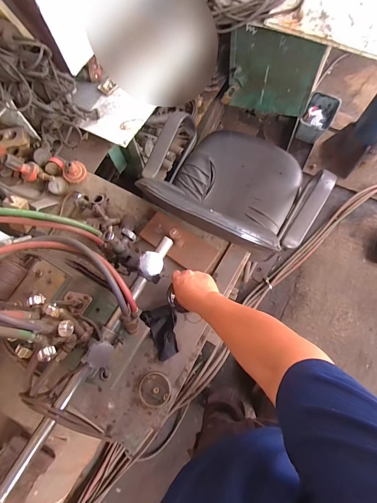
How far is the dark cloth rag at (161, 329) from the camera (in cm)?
74.7
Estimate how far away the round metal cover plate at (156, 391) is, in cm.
71.3
